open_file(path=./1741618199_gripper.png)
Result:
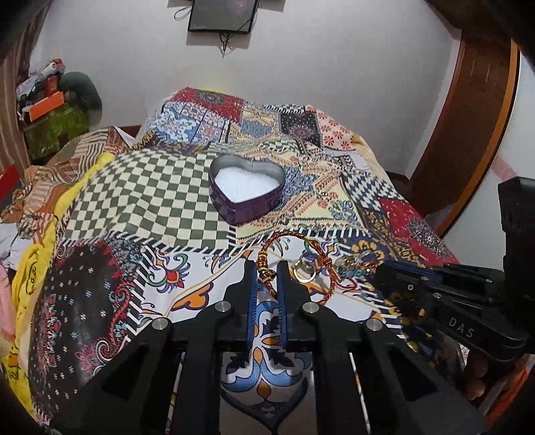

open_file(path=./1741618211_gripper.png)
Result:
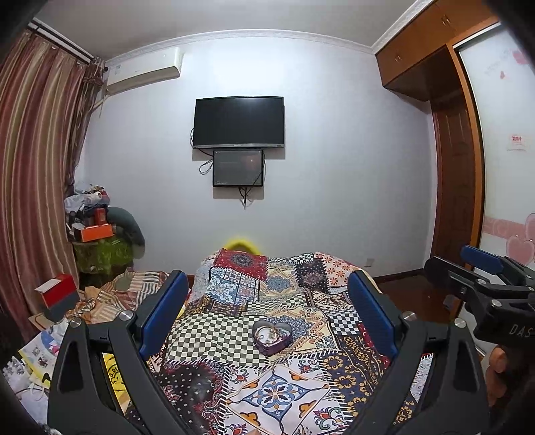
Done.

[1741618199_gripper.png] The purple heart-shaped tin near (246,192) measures 3.5 inches across.
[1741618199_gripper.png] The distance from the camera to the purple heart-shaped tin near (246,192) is 9.8 inches.
